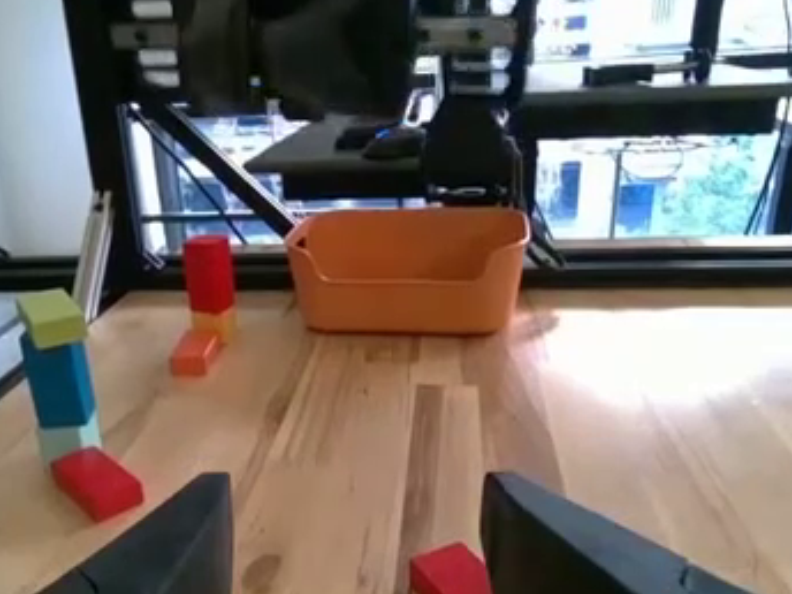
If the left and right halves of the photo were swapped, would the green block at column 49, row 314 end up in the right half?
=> yes
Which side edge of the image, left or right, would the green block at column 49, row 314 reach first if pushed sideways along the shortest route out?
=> left
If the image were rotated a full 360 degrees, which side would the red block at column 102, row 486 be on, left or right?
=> left
